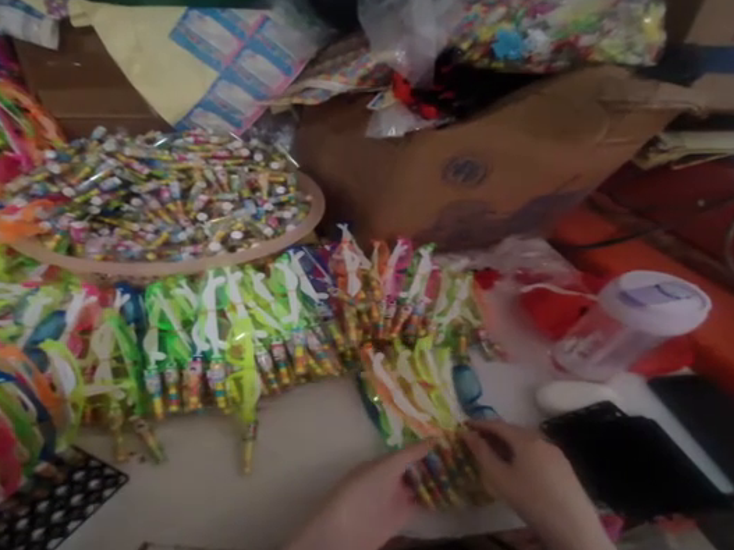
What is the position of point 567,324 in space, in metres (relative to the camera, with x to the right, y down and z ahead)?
(0.231, 0.080, 0.530)

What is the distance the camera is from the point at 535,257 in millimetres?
679

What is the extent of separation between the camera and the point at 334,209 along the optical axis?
0.679 meters

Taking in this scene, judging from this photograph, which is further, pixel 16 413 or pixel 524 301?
pixel 524 301

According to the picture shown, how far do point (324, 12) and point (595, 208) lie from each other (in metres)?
0.627

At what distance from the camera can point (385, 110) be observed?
0.557 m

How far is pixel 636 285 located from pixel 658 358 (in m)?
0.203

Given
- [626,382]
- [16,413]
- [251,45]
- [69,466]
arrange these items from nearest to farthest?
[16,413], [69,466], [626,382], [251,45]

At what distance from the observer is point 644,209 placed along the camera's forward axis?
3.144ft

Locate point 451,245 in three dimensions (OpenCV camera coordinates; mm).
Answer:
(120, -56, 661)

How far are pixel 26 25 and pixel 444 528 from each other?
32.44 inches

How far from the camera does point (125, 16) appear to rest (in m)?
0.536

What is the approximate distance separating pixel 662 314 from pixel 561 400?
16.2 centimetres

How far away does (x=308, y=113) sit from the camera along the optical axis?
0.694 metres

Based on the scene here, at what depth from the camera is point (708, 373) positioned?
1.941 ft

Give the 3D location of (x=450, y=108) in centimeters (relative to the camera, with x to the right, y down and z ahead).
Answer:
(9.1, -24.7, 51.9)

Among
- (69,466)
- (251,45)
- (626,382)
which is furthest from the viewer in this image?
(251,45)

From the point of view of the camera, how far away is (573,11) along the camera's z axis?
1.534 feet

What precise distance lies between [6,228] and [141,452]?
0.328m

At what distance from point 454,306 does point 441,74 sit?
14.74 inches

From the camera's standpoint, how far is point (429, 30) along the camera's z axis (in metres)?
0.488

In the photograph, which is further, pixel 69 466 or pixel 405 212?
pixel 405 212
